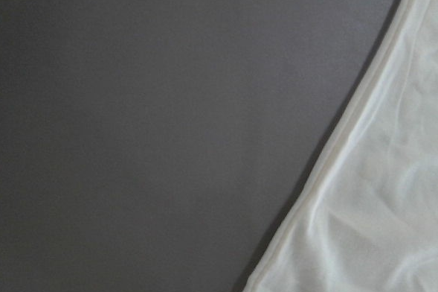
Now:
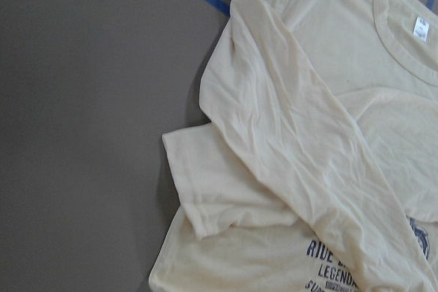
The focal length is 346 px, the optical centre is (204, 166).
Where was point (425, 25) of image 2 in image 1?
out of view
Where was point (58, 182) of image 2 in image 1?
out of view
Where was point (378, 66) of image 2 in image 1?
out of view
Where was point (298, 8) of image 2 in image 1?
out of view
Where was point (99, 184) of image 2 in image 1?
out of view
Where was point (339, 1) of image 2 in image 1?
out of view
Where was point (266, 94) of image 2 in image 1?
out of view
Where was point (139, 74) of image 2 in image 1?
out of view
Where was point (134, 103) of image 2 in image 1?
out of view
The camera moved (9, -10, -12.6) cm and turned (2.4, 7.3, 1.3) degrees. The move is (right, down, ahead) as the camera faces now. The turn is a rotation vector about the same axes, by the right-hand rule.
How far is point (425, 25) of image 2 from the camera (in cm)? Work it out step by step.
Match in image 1: out of view, so can't triangulate
Depth by eye ~ 41.6 cm
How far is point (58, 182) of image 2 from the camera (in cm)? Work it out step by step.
Match in image 1: out of view, so can't triangulate
Depth by eye ~ 27.9 cm
